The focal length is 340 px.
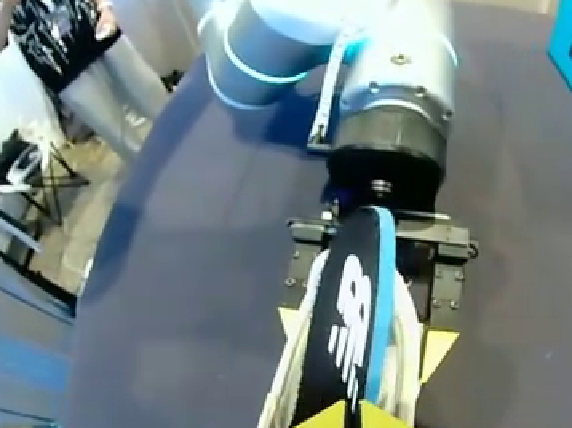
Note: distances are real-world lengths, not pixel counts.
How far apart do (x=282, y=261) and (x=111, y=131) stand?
1307 mm

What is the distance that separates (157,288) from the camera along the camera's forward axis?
32.8 centimetres

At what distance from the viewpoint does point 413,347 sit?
5.89 inches

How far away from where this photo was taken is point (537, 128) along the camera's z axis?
0.311 m

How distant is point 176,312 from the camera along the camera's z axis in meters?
0.305

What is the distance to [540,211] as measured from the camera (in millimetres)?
253

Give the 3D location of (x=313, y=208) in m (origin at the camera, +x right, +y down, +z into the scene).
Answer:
(0.027, -0.005, 0.325)

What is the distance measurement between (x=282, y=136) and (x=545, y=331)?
13.52 inches

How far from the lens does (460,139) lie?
12.85 inches

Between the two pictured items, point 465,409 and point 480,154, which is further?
point 480,154

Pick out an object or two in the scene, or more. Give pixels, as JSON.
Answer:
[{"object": "insole", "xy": [352, 312]}]

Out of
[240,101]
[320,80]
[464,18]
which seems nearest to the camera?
[240,101]

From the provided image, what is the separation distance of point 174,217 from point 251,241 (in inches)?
4.42

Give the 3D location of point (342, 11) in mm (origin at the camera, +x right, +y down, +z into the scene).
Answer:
(37, -175, 249)

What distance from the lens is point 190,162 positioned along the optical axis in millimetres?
425

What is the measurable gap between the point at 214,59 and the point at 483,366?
38.1 cm

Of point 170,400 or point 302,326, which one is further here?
point 170,400

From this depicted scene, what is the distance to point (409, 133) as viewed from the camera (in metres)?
0.168
